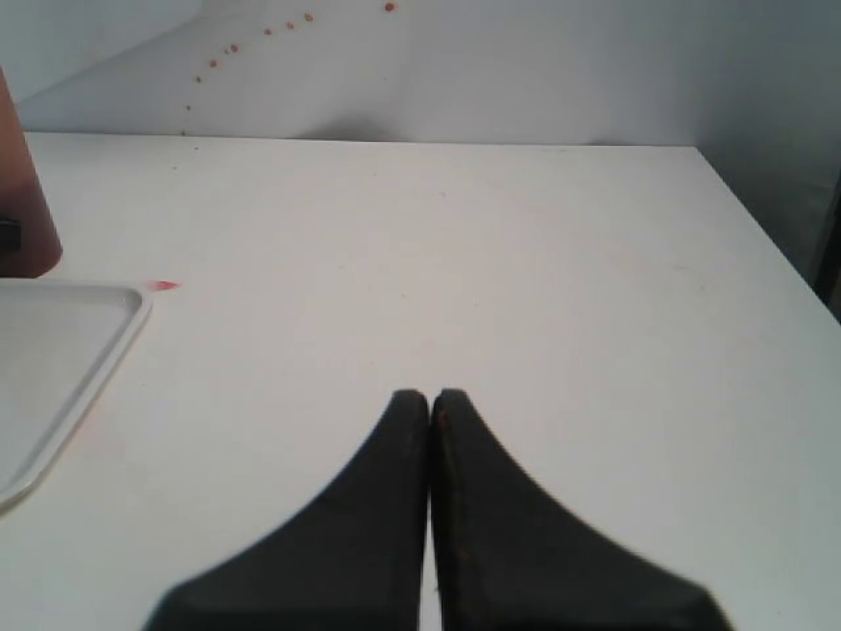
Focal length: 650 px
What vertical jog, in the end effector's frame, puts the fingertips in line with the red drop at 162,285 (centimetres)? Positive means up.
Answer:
-9.0
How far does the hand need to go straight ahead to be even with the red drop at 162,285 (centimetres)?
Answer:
34.7
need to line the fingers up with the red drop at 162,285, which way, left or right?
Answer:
left
